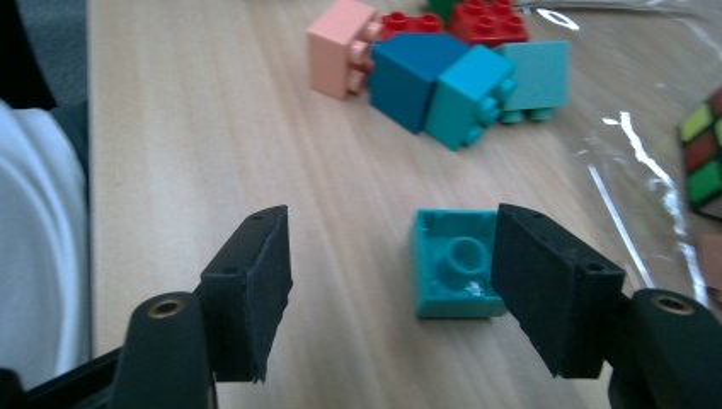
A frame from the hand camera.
Q: the camera and the spot at column 583, row 126 more than 400 mm apart? (yes/no)
A: no
Q: closer to camera: the spot at column 319, row 132 or the spot at column 171, row 283?
A: spot at column 171, row 283
Q: As seen in the photo, which lies farther from the camera: the spot at column 574, row 195 or the spot at column 429, row 336?
A: spot at column 574, row 195
Q: how much further back is the spot at column 145, row 33 compared to the spot at column 280, row 130
Answer in mm. Number only.
A: 27
